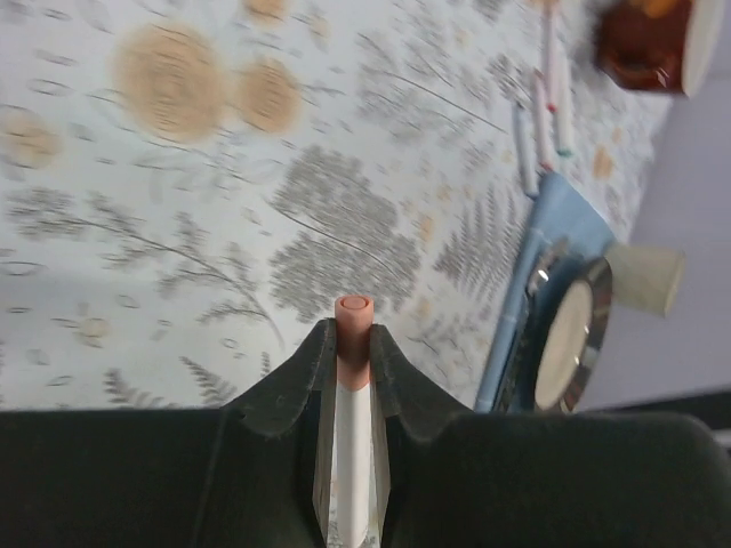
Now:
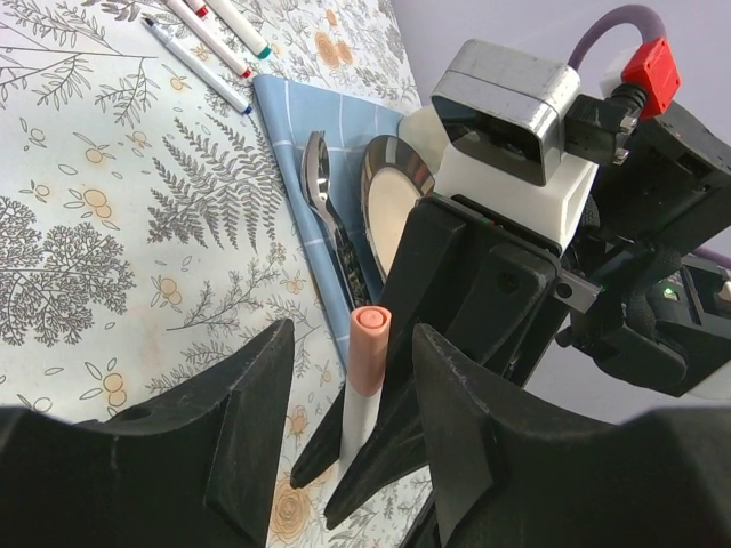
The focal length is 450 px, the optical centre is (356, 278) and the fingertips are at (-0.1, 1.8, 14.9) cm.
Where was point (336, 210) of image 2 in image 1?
[536, 300]
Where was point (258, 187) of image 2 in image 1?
[503, 257]
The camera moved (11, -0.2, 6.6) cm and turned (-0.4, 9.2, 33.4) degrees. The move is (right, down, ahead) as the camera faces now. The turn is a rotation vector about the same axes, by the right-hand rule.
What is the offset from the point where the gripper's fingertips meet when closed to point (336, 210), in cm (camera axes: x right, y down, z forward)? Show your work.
In image 1: (536, 300)
Lens distortion: small
With the camera's turn undone = (536, 300) rotated by (0.4, -9.2, -33.4) degrees = (443, 218)
Disparity in x = 443 − 336 = 107 px
Pixels from centre = 443 − 356 = 87 px
Depth = (focal length × move right − pixels from centre × move ahead) / disparity = (450 × 11 − 87 × 6.6) / 107 = (4950 − 574.2) / 107 = 4375.8 / 107 = 40.9 cm
Right of the camera = (x − centre x) × depth / focal length = (336 − 356) × 40.9 / 450 = -1.8 cm
Down from the camera = (y − centre y) × depth / focal length = (210 − 278) × 40.9 / 450 = -6.2 cm
From the fingertips = (right, down, depth) − fingertips = (-1.8, -6.2, 40.9) − (-0.1, 1.8, 14.9) = (-1.7, -8.0, 26.0) cm
Would closing now pinch that exact spot? no
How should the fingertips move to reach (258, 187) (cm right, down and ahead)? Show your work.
In image 1: (503, 257)
Lens distortion: small
With the camera's turn undone = (503, 257) rotated by (0.4, -9.2, -33.4) degrees = (395, 200)
Disparity in x = 395 − 258 = 137 px
Pixels from centre = 395 − 356 = 39 px
Depth = (focal length × move right − pixels from centre × move ahead) / disparity = (450 × 11 − 39 × 6.6) / 137 = (4950 − 257.4) / 137 = 4692.6 / 137 = 34.3 cm
Right of the camera = (x − centre x) × depth / focal length = (258 − 356) × 34.3 / 450 = -7.5 cm
Down from the camera = (y − centre y) × depth / focal length = (187 − 278) × 34.3 / 450 = -6.9 cm
From the fingertips = (right, down, depth) − fingertips = (-7.5, -6.9, 34.3) − (-0.1, 1.8, 14.9) = (-7.4, -8.7, 19.4) cm
Would closing now pinch that exact spot? no
